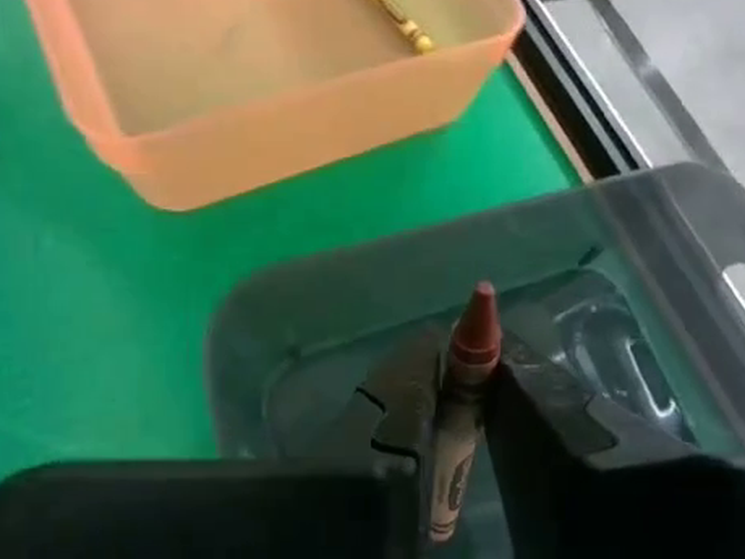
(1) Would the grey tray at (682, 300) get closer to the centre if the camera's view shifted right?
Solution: yes
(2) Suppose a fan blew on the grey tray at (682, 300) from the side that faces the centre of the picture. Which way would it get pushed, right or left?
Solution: right
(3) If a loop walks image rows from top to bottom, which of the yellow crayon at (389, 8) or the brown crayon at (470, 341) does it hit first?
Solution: the yellow crayon
